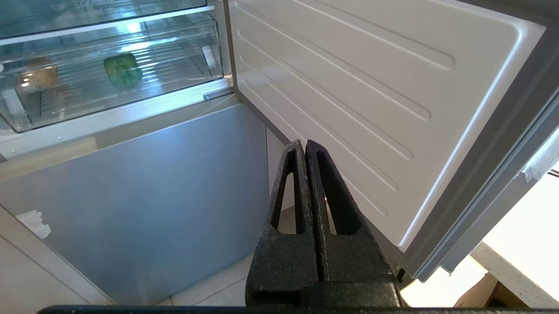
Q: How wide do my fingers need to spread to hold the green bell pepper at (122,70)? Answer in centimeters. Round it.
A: around 7 centimeters
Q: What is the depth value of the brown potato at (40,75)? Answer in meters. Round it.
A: around 0.56 meters
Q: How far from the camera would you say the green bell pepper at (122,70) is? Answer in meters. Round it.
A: around 0.63 meters
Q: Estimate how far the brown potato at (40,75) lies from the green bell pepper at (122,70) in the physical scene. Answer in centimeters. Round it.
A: around 14 centimeters
